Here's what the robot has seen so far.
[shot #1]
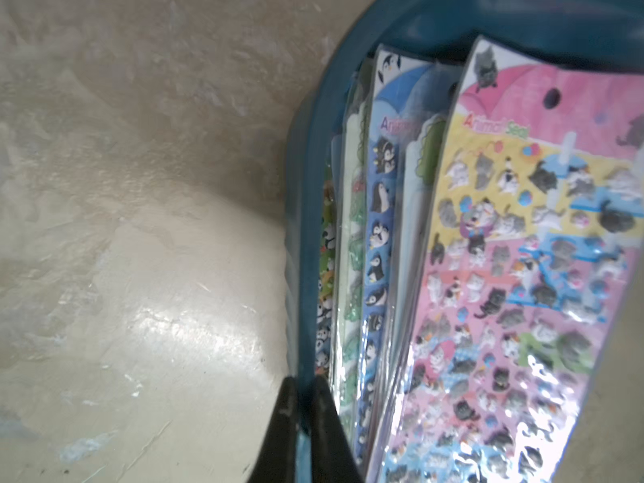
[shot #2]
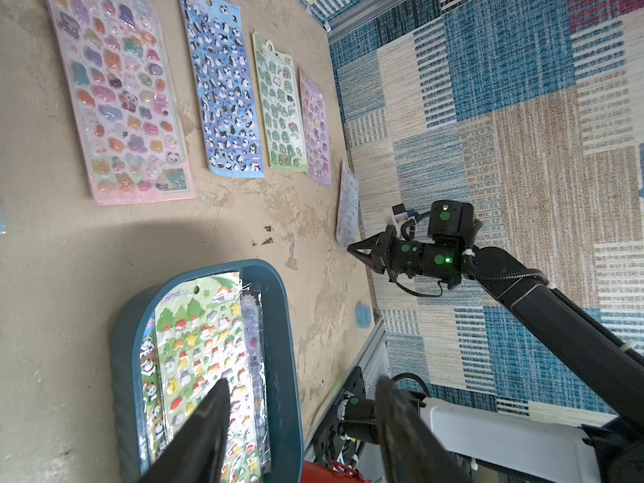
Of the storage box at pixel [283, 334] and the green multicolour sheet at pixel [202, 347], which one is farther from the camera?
the storage box

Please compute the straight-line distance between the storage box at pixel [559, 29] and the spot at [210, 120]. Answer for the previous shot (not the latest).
around 5.7 inches

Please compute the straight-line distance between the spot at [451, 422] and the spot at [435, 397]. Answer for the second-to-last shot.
around 0.8 inches

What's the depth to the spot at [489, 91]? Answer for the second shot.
around 22.7 inches

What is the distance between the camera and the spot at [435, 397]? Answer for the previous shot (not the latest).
around 5.4 inches

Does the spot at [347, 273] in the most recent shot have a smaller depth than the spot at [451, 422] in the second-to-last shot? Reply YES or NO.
NO

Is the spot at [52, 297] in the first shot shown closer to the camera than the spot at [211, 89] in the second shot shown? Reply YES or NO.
YES

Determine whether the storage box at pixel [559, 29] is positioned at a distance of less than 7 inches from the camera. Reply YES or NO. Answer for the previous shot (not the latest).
YES

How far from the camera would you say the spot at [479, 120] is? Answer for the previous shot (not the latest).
around 4.2 inches

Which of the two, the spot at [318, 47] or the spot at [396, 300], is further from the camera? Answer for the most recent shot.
the spot at [396, 300]

